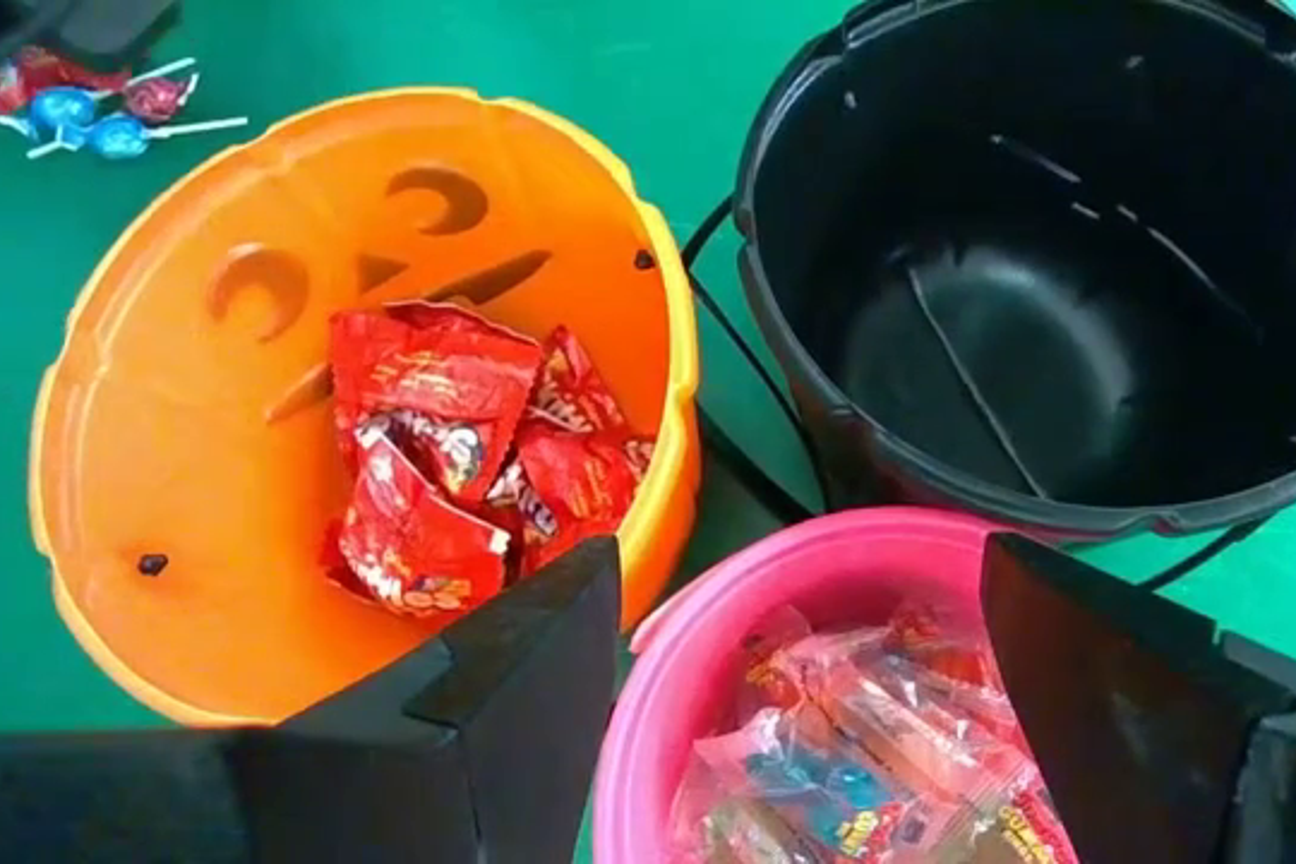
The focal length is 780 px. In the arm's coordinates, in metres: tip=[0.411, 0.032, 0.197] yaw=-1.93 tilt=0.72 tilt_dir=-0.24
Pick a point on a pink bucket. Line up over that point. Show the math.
Pink bucket: pixel (862, 560)
Spot straight below the gripper: (821, 644)
Offset right in the image ≈ 0.012 m
Offset up in the image ≈ 0.022 m
Image right, in the arm's axes = (cos(yaw), sin(yaw)) = (cos(-1.93), sin(-1.93)) = (-0.352, -0.936)
Image up, in the arm's axes = (-sin(yaw), cos(yaw)) = (0.936, -0.352)
Move = offset right * image right + offset up * image up = 0.012 * (-0.352, -0.936) + 0.022 * (0.936, -0.352) = (0.016, -0.019) m
Target = tip + move = (0.411, 0.032) + (0.016, -0.019) = (0.427, 0.013) m
Length of the move = sqrt(0.016^2 + (-0.019)^2) = 0.025 m
Lined up before the move (within 0.02 m)? 0.025 >= 0.02, so no
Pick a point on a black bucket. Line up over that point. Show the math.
Black bucket: pixel (1102, 253)
Spot straight below the gripper: (821, 644)
Offset right in the image ≈ 0.116 m
Offset up in the image ≈ 0.156 m
Image right, in the arm's axes = (cos(yaw), sin(yaw)) = (cos(-1.93), sin(-1.93)) = (-0.352, -0.936)
Image up, in the arm's axes = (-sin(yaw), cos(yaw)) = (0.936, -0.352)
Move = offset right * image right + offset up * image up = 0.116 * (-0.352, -0.936) + 0.156 * (0.936, -0.352) = (0.105, -0.163) m
Target = tip + move = (0.411, 0.032) + (0.105, -0.163) = (0.516, -0.131) m
Length of the move = sqrt(0.105^2 + (-0.163)^2) = 0.194 m
Lined up before the move (within 0.02 m)? 0.194 >= 0.02, so no
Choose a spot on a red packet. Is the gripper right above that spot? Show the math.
Red packet: pixel (421, 550)
Spot straight below the gripper: (821, 644)
Offset right in the image ≈ -0.134 m
Offset up in the image ≈ 0.033 m
Image right, in the arm's axes = (cos(yaw), sin(yaw)) = (cos(-1.93), sin(-1.93)) = (-0.352, -0.936)
Image up, in the arm's axes = (-sin(yaw), cos(yaw)) = (0.936, -0.352)
Move = offset right * image right + offset up * image up = -0.134 * (-0.352, -0.936) + 0.033 * (0.936, -0.352) = (0.078, 0.114) m
Target = tip + move = (0.411, 0.032) + (0.078, 0.114) = (0.489, 0.146) m
Length of the move = sqrt(0.078^2 + 0.114^2) = 0.138 m
Lined up (within 0.02 m)? 0.138 >= 0.02, so no
